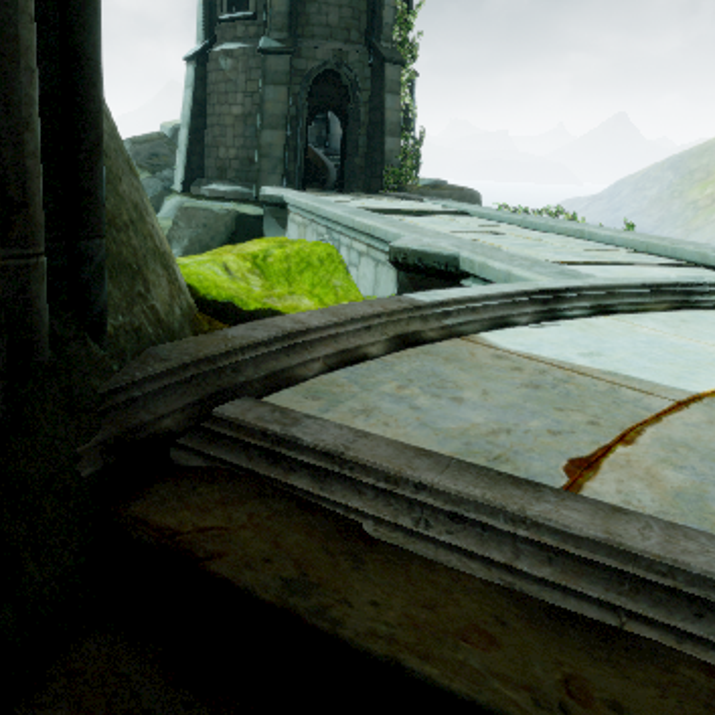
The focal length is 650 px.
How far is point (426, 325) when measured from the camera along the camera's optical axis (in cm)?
396

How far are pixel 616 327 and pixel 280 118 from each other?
50.4ft

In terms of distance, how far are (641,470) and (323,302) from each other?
4791mm

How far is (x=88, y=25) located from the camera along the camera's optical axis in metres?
1.98

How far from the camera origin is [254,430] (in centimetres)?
242

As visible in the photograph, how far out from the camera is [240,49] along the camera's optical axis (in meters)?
18.2

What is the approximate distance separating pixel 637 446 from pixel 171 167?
23155 millimetres

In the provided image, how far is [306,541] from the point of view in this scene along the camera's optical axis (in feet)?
6.53

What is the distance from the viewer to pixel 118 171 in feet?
10.1

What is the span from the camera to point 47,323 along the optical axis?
78.1 inches

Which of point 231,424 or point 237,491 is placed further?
point 231,424

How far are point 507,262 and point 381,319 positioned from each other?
115 inches

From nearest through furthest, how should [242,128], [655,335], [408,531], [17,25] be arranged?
1. [17,25]
2. [408,531]
3. [655,335]
4. [242,128]

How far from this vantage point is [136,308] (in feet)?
8.97

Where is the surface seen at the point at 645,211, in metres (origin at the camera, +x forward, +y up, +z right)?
(65.77, 14.25, 27.41)

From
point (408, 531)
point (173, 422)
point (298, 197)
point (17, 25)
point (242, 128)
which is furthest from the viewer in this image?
point (242, 128)

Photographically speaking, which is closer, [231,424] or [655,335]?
[231,424]

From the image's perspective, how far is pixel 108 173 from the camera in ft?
9.59

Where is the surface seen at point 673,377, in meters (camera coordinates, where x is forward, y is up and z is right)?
(3.59, -0.10, 1.61)

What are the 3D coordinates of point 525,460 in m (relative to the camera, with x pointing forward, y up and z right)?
(2.44, -0.37, 0.59)

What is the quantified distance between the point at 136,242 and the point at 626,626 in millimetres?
2452

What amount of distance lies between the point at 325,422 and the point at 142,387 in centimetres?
71

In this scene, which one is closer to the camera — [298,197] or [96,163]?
[96,163]
